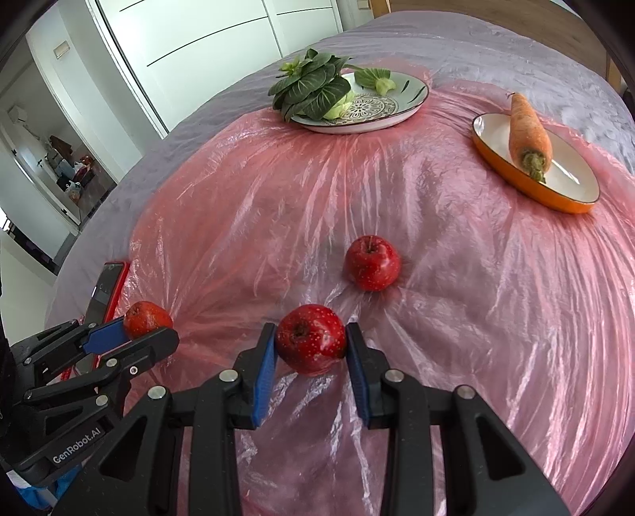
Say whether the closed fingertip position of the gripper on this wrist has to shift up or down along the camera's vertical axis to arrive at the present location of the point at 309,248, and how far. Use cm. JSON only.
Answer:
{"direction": "up", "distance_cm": 4.8}

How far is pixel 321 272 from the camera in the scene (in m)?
0.15

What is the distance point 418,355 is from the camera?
113mm

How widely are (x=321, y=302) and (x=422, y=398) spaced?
0.09 meters

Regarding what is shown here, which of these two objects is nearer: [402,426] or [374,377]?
[402,426]

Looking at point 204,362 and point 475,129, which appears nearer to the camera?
point 204,362

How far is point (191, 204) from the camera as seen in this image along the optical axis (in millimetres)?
204

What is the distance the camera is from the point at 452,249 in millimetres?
133

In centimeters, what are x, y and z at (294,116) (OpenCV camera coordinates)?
(-2.0, -17.9, 25.3)

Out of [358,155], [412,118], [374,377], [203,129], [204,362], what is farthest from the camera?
[203,129]

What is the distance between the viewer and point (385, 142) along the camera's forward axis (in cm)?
20.6

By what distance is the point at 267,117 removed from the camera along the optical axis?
26.5 cm

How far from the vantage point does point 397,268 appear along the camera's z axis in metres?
0.13

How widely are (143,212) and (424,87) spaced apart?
37.8 centimetres

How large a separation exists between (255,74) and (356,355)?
63.8 centimetres

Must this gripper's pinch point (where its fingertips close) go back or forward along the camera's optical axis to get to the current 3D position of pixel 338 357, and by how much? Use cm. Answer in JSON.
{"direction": "back", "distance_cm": 2.6}

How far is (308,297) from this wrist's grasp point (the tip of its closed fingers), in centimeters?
2.5

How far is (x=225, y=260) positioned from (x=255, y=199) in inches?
2.23

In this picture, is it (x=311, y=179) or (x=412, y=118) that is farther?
(x=412, y=118)

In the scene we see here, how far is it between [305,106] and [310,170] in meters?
0.10

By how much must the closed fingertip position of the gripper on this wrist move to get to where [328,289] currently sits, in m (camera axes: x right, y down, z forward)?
(0.010, -0.022, 0.018)

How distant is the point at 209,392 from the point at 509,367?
5.54 inches

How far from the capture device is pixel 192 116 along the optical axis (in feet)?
1.34

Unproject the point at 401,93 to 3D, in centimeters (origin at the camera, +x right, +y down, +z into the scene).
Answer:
(13.2, -25.0, 27.0)

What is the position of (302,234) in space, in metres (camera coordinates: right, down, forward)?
(-0.006, -0.021, 0.167)

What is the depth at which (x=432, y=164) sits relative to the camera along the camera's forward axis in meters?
0.18

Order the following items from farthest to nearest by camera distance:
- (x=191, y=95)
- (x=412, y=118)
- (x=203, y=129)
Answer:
(x=191, y=95) → (x=203, y=129) → (x=412, y=118)
